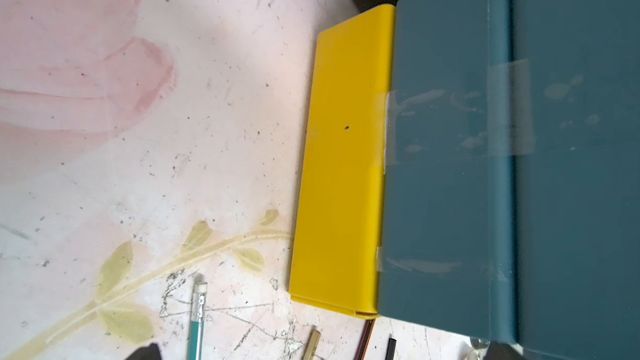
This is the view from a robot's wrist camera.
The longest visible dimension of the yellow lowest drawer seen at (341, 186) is 20 cm.
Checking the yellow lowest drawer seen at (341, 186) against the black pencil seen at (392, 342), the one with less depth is the yellow lowest drawer.
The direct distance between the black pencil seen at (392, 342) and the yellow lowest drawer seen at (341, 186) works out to 22 cm.
